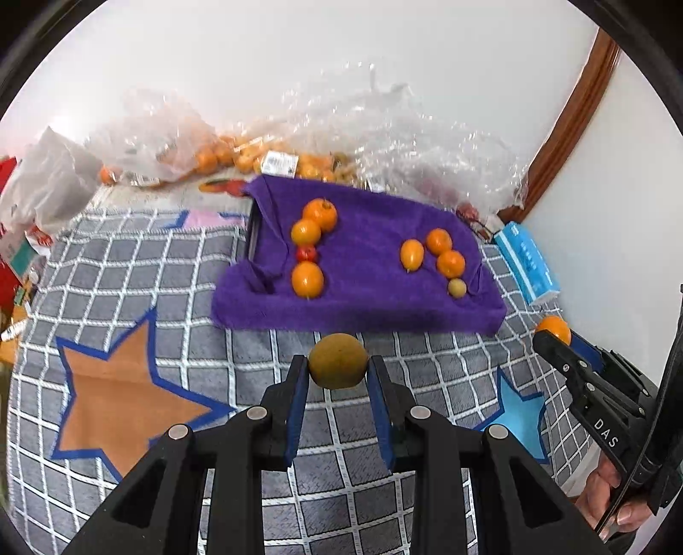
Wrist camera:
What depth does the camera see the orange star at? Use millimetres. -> 152 mm
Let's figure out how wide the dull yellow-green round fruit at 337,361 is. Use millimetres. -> 26 mm
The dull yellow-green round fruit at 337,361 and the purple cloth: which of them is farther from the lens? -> the purple cloth
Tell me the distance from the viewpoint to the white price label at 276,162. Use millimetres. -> 360 mm
